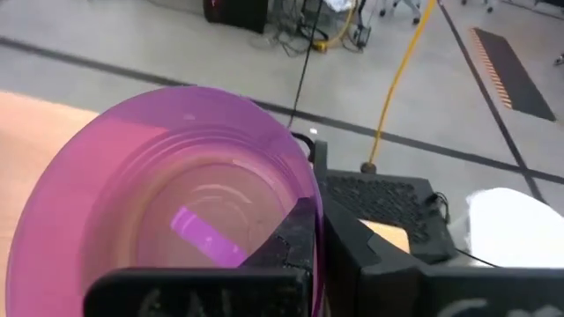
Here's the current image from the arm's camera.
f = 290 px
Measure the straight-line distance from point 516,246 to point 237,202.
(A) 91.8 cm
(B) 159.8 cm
A
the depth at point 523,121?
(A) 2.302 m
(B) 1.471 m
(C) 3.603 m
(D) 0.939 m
A
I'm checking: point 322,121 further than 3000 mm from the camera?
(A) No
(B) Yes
A
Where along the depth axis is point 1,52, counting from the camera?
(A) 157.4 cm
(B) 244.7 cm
A
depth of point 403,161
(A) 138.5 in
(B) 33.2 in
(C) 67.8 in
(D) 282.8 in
C
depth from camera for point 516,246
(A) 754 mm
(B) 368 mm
A
